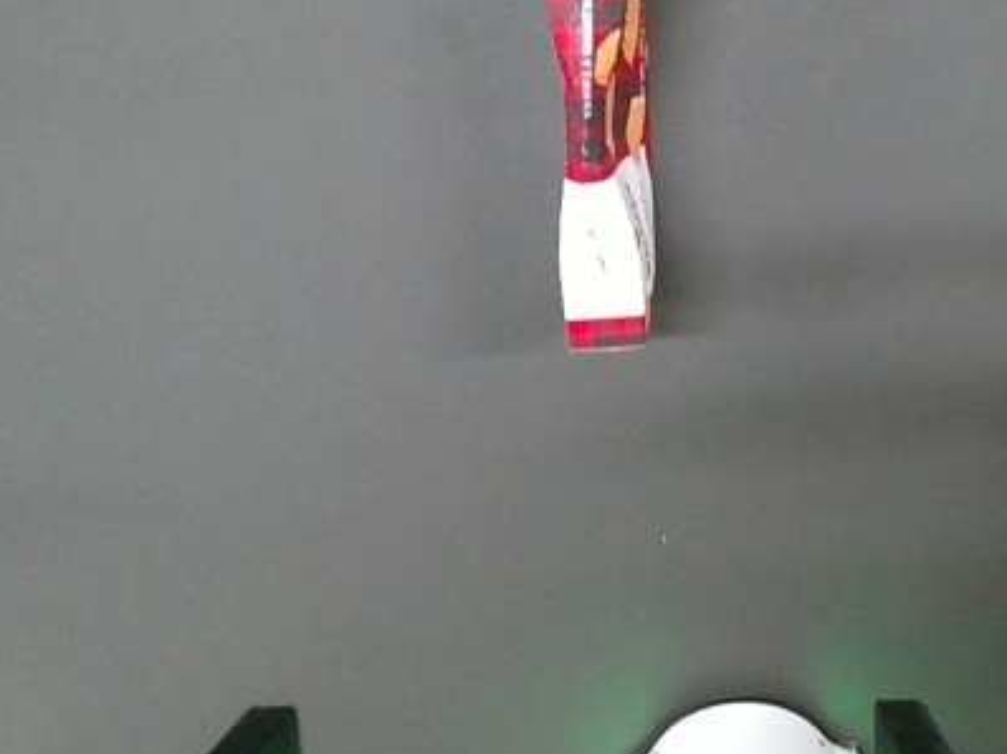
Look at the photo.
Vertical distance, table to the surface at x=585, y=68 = 6 centimetres
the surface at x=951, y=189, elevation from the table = 0 centimetres
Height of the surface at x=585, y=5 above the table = 6 centimetres
